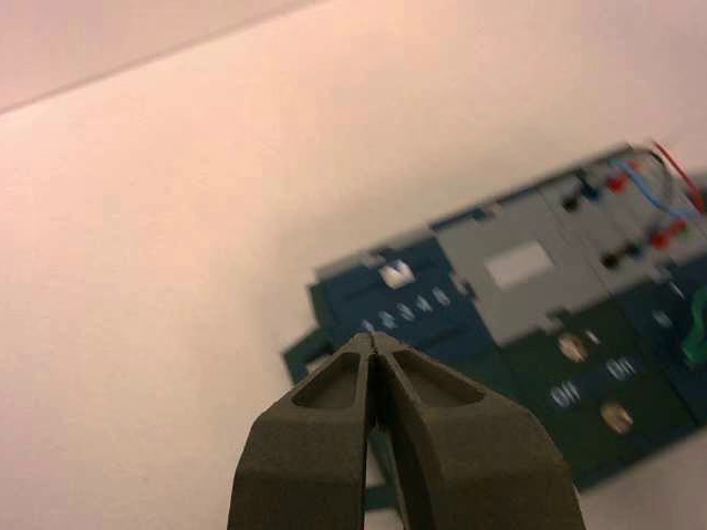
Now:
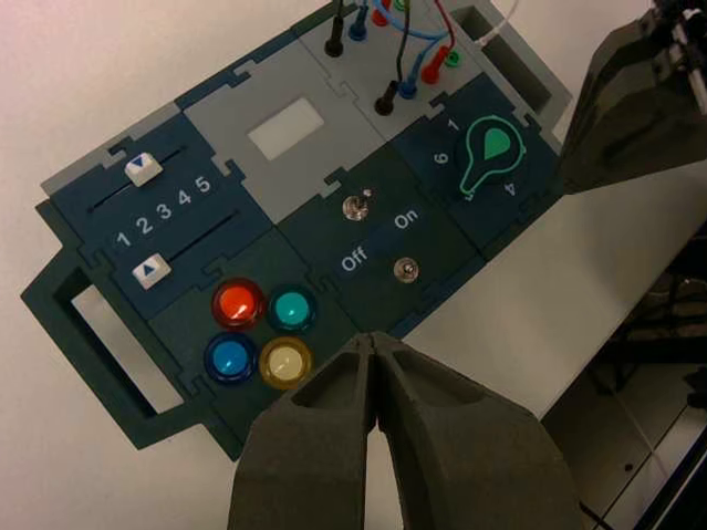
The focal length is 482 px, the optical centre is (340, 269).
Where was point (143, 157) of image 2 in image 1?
[401, 266]
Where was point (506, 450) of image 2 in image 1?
on the gripper
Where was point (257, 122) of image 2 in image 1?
[494, 254]
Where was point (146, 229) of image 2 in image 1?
[389, 324]
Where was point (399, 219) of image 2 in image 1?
[614, 368]
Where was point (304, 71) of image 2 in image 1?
[540, 218]
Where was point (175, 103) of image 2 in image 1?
[429, 226]
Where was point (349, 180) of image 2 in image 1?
[569, 321]
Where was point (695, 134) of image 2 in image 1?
out of view
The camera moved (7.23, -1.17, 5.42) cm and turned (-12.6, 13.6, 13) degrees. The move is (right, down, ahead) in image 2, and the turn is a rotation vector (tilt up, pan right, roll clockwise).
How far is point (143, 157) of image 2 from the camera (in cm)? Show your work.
Same point in image 1: (401, 266)
Lens distortion: small
Corrected for the turn = (401, 266) rotated by (12.6, -13.6, -13) degrees = (272, 158)
Disparity in x = 272 - 143 = 129 px
Pixels from centre = 272 - 340 = -68 px
Depth = (focal length * move right - pixels from centre * move ahead) / disparity = (482 * 7.23 - (-68) * 5.42) / 129 = (3484.86 - (-368.56)) / 129 = 3853.42 / 129 = 29.9 cm
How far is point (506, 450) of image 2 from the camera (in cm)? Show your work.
Same point in image 1: it moves with the camera, so can't triangulate
Depth by eye: about 7.4 cm
